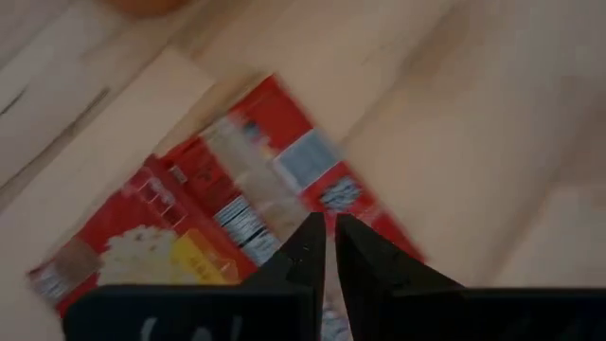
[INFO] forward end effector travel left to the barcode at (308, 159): 11.8 cm
